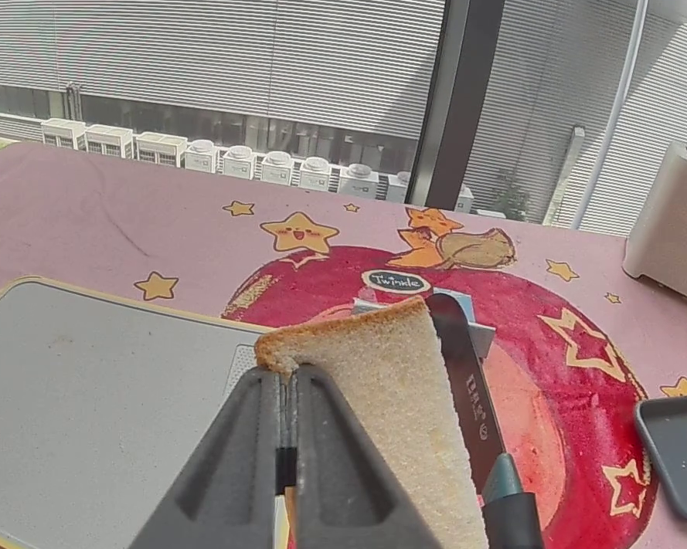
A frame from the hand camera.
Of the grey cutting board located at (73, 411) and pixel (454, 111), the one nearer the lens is the grey cutting board located at (73, 411).
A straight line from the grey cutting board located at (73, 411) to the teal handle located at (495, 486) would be 23.5 cm long.
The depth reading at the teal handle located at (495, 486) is 18.3 cm.
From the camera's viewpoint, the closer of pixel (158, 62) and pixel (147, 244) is pixel (147, 244).
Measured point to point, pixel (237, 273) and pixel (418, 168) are 61.7 cm apart.
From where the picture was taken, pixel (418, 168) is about 87.4 cm away.
